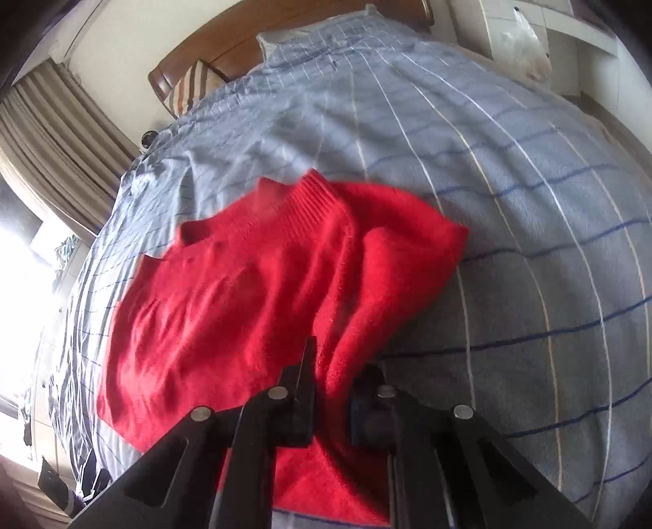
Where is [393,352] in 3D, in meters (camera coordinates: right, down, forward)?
(0.034, 0.039, 0.127)

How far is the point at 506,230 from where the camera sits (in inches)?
4.92

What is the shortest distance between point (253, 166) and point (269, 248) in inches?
6.84

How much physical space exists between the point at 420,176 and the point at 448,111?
123mm

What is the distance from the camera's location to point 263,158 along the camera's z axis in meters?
0.292

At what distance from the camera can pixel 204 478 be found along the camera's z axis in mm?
44

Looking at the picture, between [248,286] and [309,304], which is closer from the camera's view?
[309,304]

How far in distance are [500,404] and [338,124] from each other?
1.044 ft

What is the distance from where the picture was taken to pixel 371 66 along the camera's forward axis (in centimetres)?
41.6

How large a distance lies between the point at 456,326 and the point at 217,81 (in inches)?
67.65

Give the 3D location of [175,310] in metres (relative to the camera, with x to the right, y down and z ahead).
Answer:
(-0.139, 0.027, 0.194)

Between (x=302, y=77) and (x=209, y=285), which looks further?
(x=302, y=77)

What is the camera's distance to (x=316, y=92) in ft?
1.317

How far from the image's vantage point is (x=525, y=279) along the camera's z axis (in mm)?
108

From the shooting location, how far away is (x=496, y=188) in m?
0.140

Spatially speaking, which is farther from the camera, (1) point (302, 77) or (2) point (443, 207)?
(1) point (302, 77)

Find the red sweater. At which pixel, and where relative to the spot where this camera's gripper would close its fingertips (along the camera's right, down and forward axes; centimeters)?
(253, 293), offset (-5.4, -2.7, 3.7)

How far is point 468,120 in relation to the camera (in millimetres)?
182
